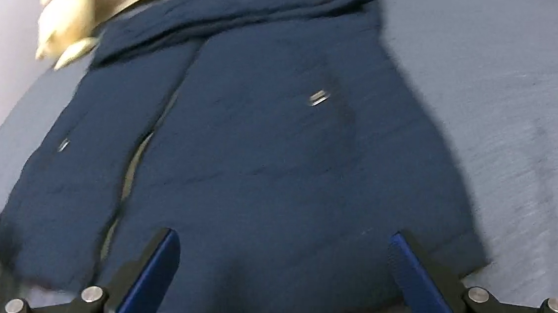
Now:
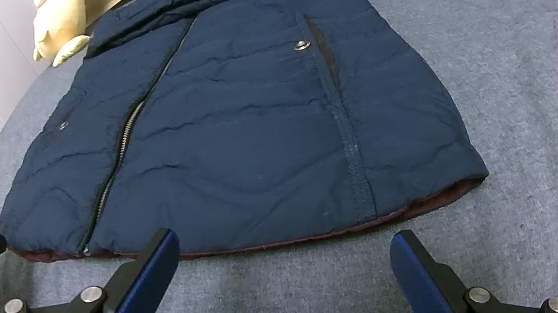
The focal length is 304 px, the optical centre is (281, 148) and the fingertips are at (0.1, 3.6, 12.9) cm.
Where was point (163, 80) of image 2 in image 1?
[171, 111]
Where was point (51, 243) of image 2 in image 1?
[51, 280]
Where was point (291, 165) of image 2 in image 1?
[298, 244]
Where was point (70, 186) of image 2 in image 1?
[71, 221]
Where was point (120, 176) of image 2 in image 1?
[124, 223]
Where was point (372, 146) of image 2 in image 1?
[379, 230]
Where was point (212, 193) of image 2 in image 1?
[219, 260]
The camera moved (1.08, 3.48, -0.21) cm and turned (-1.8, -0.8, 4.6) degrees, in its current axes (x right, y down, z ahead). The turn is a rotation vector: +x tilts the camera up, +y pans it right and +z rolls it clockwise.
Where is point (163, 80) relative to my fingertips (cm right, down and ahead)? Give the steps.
Same point in image 1: (171, 111)
Lens distortion: too large to triangulate
Estimated depth ≈ 26.9 cm
Right of the camera ≈ -11.2 cm
Down from the camera ≈ -6.5 cm
Offset = (right, down, depth) - fingertips = (-11.2, -6.5, 26.9) - (0.1, 3.6, 12.9) = (-11.3, -10.1, 14.0) cm
Between the fingers? no
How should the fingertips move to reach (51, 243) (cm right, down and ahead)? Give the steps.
Same point in image 1: (51, 280)
Lens distortion: too large to triangulate
Estimated depth ≈ 17.9 cm
Right of the camera ≈ -18.1 cm
Down from the camera ≈ 7.5 cm
Offset = (right, down, depth) - fingertips = (-18.1, 7.5, 17.9) - (0.1, 3.6, 12.9) = (-18.2, 3.9, 5.0) cm
Between the fingers? no
